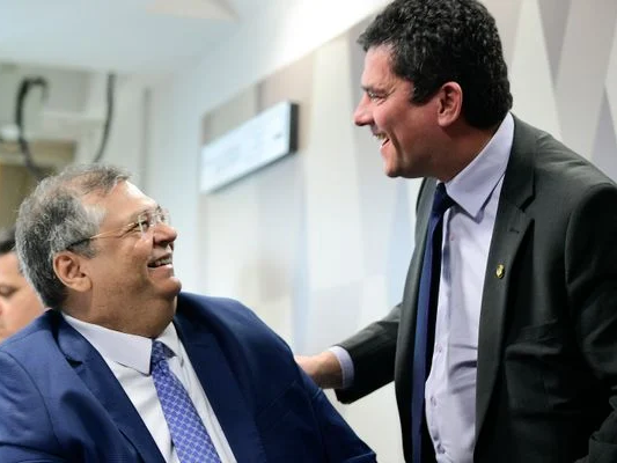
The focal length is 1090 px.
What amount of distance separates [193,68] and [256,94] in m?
0.66

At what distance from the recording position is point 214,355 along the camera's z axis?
200cm

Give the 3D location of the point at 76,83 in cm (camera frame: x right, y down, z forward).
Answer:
(-99, -63, 467)

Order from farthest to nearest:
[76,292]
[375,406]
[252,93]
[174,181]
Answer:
[174,181] > [252,93] > [375,406] > [76,292]

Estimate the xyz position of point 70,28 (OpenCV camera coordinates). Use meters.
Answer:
(-0.83, -0.70, 3.77)

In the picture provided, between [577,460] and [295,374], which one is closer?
[577,460]

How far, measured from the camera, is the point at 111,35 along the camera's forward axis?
3.83m

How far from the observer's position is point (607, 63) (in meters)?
2.08

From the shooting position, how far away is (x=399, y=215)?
2670 mm

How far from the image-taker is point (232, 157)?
3.58 m

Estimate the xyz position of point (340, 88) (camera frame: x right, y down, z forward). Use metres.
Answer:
(0.09, -0.39, 2.97)

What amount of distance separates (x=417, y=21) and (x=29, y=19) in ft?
7.24

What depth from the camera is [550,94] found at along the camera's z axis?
2.21 metres

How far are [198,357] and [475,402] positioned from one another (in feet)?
1.72

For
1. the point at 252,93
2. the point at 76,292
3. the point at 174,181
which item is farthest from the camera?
the point at 174,181

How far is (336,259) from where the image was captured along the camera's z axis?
9.70 feet

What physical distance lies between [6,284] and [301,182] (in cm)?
97

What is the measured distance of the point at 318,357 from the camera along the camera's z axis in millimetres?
2158

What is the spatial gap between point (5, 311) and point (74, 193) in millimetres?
1447

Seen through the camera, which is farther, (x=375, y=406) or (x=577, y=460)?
(x=375, y=406)

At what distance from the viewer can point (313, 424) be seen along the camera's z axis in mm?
1977

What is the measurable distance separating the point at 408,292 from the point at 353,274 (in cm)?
85
